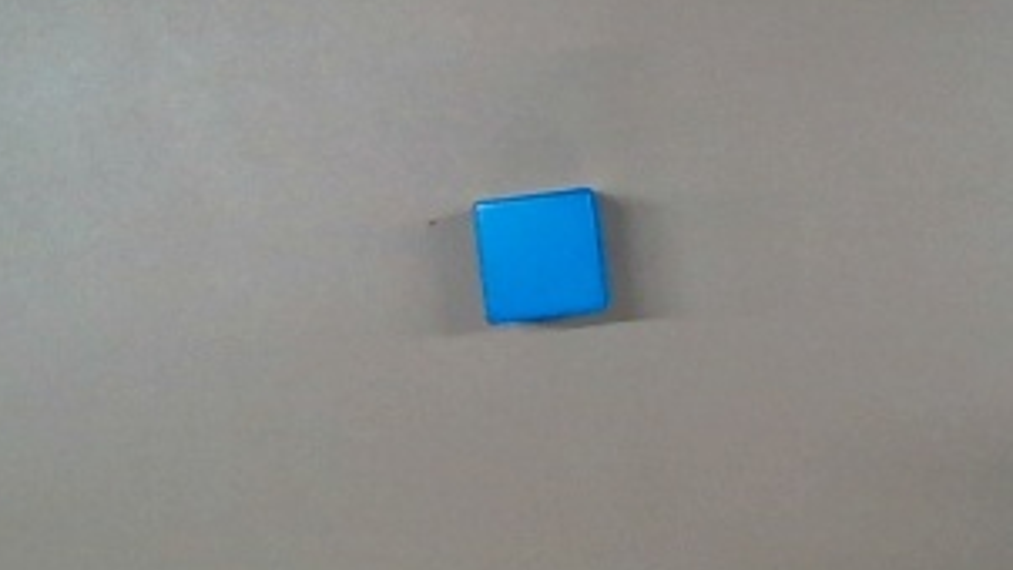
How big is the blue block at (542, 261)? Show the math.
Actual size: about 5.4 cm
Edges: (536, 191), (549, 325)
Apparent size = sqrt((549 - 536)^2 + (325 - 191)^2) = 135 px
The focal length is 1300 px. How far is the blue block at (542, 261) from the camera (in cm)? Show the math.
Distance from the camera = focal length * actual size / apparent size = 1300 * 5.4 / 135 = 52.0 cm
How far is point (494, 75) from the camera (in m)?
0.570
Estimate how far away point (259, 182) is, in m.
0.575
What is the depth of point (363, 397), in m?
0.575
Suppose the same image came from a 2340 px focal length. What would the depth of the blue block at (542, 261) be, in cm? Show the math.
Distance from the camera = focal length * actual size / apparent size = 2340 * 5.4 / 135 = 93.6 cm
